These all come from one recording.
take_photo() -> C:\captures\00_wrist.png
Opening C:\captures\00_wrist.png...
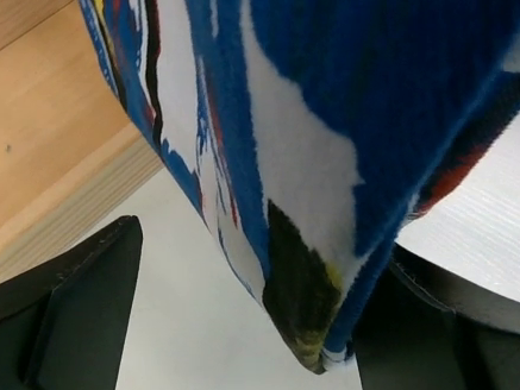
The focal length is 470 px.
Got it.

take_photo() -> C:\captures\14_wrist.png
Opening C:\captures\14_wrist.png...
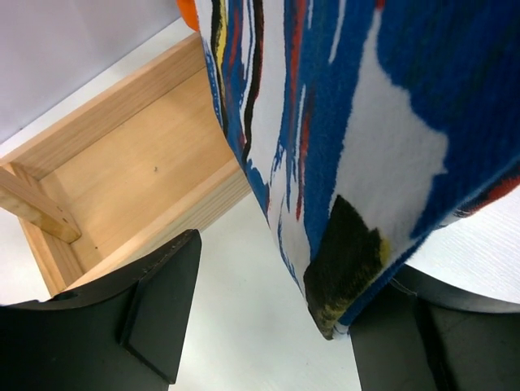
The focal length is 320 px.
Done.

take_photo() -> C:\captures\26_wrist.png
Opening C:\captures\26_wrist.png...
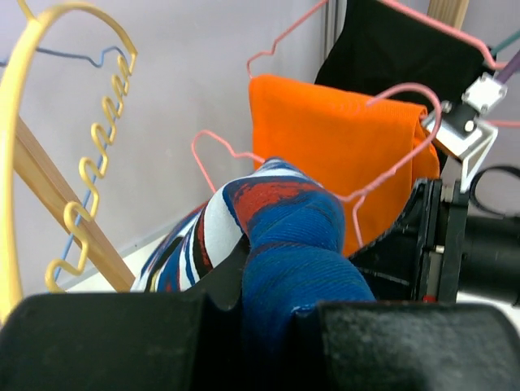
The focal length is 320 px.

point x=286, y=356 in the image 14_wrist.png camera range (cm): 28.1
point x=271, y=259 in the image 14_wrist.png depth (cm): 32.6
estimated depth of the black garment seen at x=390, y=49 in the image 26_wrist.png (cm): 41.4
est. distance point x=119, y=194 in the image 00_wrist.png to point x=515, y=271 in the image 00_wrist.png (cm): 28.1
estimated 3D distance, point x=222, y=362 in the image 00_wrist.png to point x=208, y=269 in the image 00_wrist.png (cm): 6.3
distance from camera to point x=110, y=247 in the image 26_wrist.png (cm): 37.4
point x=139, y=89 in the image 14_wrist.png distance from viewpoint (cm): 43.9
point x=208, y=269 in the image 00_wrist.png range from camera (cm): 33.0
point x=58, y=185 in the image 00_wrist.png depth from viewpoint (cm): 30.8
